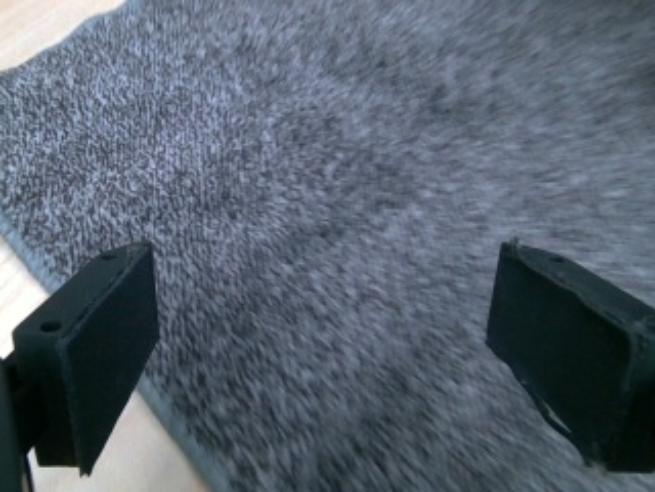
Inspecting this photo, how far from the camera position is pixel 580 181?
0.16 metres

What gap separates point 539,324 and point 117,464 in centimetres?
10.6

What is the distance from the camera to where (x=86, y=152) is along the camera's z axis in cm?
14.8

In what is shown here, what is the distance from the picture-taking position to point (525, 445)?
0.363ft

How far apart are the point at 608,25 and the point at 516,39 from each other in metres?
0.04

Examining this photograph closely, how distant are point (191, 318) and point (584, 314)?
0.304 ft

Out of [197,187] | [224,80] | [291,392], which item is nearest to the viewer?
[291,392]

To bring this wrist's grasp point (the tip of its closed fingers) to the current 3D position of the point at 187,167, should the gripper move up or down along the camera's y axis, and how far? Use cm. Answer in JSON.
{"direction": "up", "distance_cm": 3.5}

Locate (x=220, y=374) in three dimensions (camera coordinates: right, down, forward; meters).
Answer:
(-0.030, 0.036, 0.121)

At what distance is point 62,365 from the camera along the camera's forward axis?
2.40 inches

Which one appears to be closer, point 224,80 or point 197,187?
point 197,187

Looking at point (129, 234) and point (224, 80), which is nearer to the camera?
point (129, 234)

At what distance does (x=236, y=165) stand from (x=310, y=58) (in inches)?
2.29

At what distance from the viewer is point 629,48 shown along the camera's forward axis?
0.19 m

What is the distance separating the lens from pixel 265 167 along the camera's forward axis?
15.2cm

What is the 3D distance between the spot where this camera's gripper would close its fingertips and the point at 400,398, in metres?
0.04

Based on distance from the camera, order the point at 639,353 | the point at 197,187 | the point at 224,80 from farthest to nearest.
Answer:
the point at 224,80 → the point at 197,187 → the point at 639,353

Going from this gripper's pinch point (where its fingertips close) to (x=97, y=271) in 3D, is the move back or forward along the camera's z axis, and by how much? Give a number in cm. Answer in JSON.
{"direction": "back", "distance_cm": 3.4}

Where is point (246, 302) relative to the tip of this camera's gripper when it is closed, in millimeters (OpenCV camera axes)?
(-23, 9, 17)

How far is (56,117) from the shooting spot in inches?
6.02

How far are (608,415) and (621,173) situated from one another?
123 millimetres

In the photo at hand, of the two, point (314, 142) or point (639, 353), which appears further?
point (314, 142)

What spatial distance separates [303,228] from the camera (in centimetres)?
14.5

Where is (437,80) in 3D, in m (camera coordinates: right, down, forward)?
(0.042, -0.064, 0.177)

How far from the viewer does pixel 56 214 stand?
0.14m

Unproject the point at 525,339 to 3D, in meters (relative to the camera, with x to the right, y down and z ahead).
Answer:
(0.038, 0.018, 0.089)

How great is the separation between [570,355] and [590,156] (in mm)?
115
